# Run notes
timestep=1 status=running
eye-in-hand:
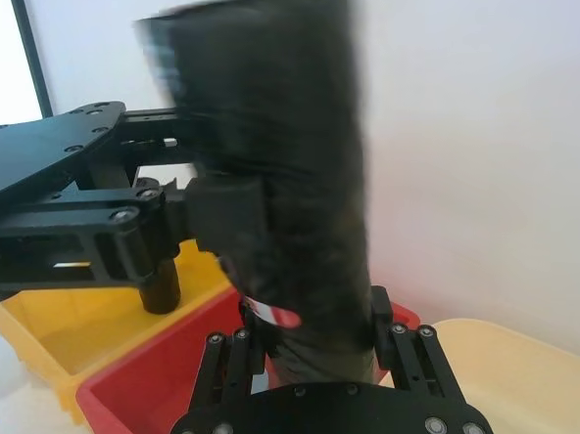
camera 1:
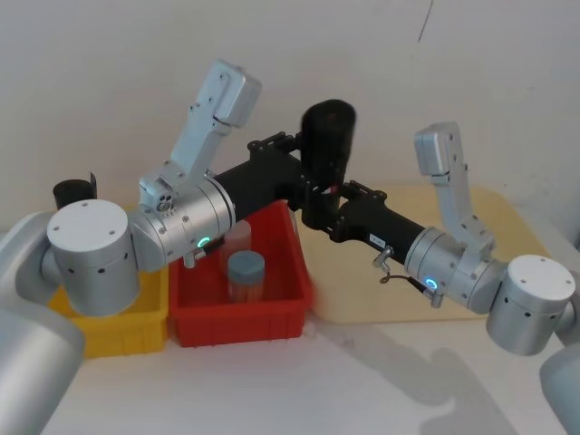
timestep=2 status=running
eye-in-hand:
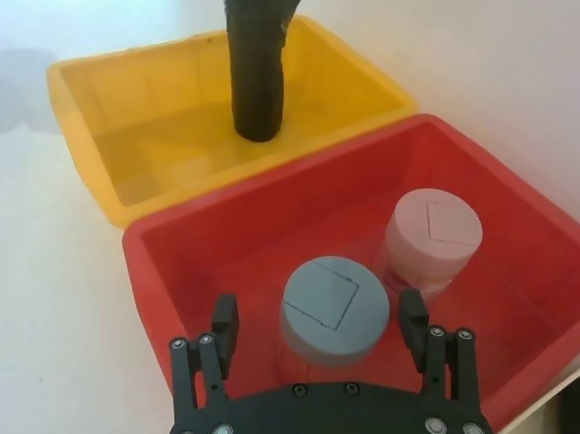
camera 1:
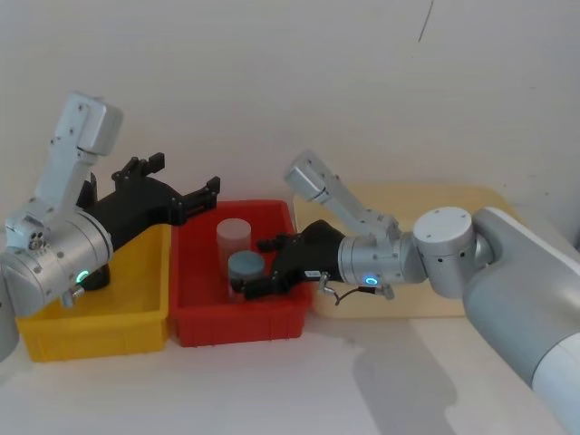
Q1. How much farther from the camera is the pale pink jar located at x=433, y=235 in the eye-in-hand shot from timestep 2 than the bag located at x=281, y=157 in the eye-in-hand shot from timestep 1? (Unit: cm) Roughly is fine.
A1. 10

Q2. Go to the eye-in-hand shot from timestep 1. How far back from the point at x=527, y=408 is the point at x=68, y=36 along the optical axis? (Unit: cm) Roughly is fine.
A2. 39

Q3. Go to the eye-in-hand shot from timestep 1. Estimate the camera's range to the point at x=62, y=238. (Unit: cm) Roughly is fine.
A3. 10

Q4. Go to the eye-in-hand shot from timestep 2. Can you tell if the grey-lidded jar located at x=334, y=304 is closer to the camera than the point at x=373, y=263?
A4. Yes

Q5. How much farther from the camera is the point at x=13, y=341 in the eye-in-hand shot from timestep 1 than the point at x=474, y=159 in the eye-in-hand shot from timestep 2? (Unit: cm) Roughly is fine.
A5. 10

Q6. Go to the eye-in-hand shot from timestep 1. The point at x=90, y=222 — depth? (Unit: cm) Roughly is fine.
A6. 9

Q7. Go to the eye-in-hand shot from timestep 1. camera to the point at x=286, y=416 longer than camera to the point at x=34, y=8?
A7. No

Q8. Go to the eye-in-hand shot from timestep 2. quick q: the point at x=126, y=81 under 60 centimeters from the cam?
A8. Yes

